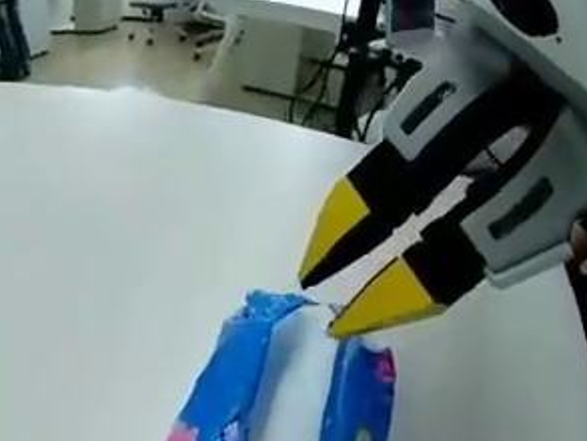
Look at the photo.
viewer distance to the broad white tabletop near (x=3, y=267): 275 millimetres
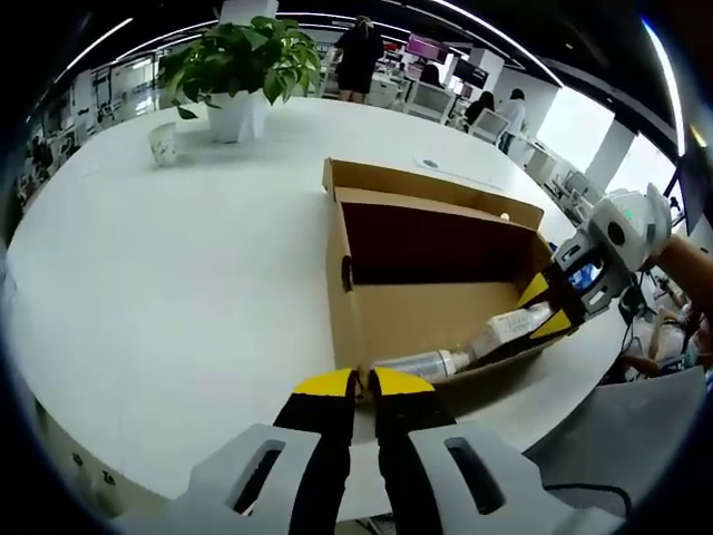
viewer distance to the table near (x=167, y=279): 202 millimetres
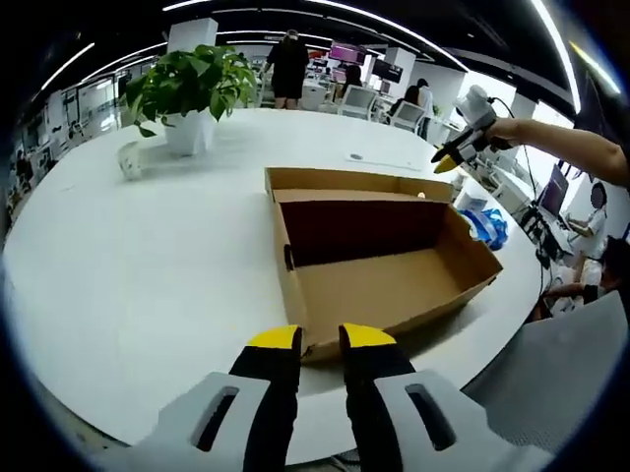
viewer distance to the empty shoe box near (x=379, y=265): 302 millimetres
